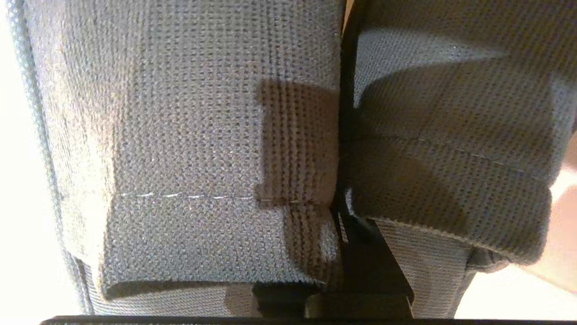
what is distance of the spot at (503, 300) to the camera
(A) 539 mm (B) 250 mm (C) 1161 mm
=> (B) 250 mm
